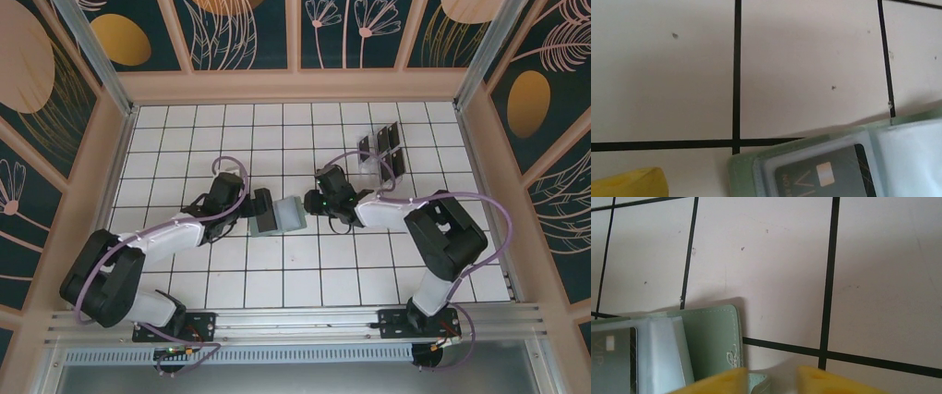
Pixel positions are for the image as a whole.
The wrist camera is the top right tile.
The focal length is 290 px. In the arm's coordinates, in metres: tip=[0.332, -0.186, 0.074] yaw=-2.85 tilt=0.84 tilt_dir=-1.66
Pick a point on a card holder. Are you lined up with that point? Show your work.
Card holder: at (926, 156)
Where the gripper would land if it went straight down: (762, 176)
Offset right in the picture ~ 0.102 m
Offset up in the picture ~ 0.011 m
Picture right, in the arm's axes = (cos(yaw), sin(yaw)) = (cos(-2.85), sin(-2.85)) = (-0.958, -0.287)
Picture up, in the arm's axes = (-sin(yaw), cos(yaw)) = (0.287, -0.958)
Move = offset right * picture right + offset up * picture up = 0.102 * (-0.958, -0.287) + 0.011 * (0.287, -0.958) = (-0.095, -0.040) m
Target = tip + move = (0.332, -0.186) + (-0.095, -0.040) = (0.237, -0.226) m
Length of the move = sqrt((-0.095)**2 + (-0.040)**2) = 0.103 m
Lined up (within 0.02 m)? 0.103 >= 0.02, so no
